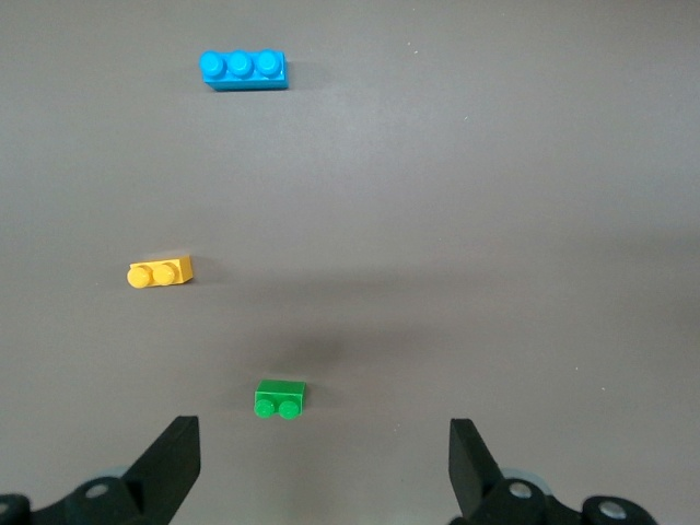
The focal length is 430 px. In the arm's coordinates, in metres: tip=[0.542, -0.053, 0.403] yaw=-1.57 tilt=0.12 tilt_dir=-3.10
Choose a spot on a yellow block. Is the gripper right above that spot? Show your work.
Yellow block: pixel (166, 272)
Spot straight below the gripper: (344, 249)
Offset right in the image ≈ -0.216 m
Offset up in the image ≈ -0.016 m
Image right, in the arm's axes = (cos(yaw), sin(yaw)) = (cos(-1.57), sin(-1.57)) = (0.001, -1.000)
Image up, in the arm's axes = (-sin(yaw), cos(yaw)) = (1.000, 0.001)
Move = offset right · image right + offset up · image up = -0.216 · (0.001, -1.000) + (-0.016) · (1.000, 0.001) = (-0.016, 0.216) m
Target = tip + move = (0.542, -0.053) + (-0.016, 0.216) = (0.526, 0.163) m
Length of the move = √((-0.016)² + 0.216²) = 0.217 m
Lined up (within 0.02 m)? 0.217 ≥ 0.02, so no
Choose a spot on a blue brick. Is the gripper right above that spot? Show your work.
Blue brick: pixel (238, 70)
Spot straight below the gripper: (344, 249)
Offset right in the image ≈ -0.114 m
Offset up in the image ≈ 0.216 m
Image right, in the arm's axes = (cos(yaw), sin(yaw)) = (cos(-1.57), sin(-1.57)) = (0.001, -1.000)
Image up, in the arm's axes = (-sin(yaw), cos(yaw)) = (1.000, 0.001)
Move = offset right · image right + offset up · image up = -0.114 · (0.001, -1.000) + 0.216 · (1.000, 0.001) = (0.216, 0.114) m
Target = tip + move = (0.542, -0.053) + (0.216, 0.114) = (0.758, 0.061) m
Length of the move = √(0.216² + 0.114²) = 0.244 m
Lined up (within 0.02 m)? 0.244 ≥ 0.02, so no
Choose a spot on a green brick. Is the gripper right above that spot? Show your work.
Green brick: pixel (280, 398)
Spot straight below the gripper: (344, 249)
Offset right in the image ≈ -0.087 m
Offset up in the image ≈ -0.191 m
Image right, in the arm's axes = (cos(yaw), sin(yaw)) = (cos(-1.57), sin(-1.57)) = (0.001, -1.000)
Image up, in the arm's axes = (-sin(yaw), cos(yaw)) = (1.000, 0.001)
Move = offset right · image right + offset up · image up = -0.087 · (0.001, -1.000) + (-0.191) · (1.000, 0.001) = (-0.191, 0.087) m
Target = tip + move = (0.542, -0.053) + (-0.191, 0.087) = (0.351, 0.034) m
Length of the move = √((-0.191)² + 0.087²) = 0.210 m
Lined up (within 0.02 m)? 0.210 ≥ 0.02, so no
